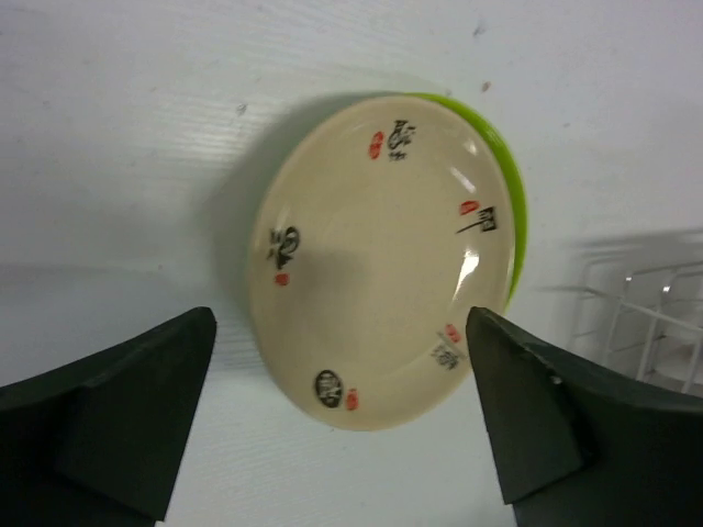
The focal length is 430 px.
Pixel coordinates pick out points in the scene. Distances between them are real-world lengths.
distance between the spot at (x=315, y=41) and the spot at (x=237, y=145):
5 cm
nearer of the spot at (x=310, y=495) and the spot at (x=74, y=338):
The spot at (x=74, y=338)
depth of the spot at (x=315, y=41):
18 cm
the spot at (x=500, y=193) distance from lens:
23 cm
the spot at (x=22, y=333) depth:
16 cm
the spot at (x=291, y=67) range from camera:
18 cm
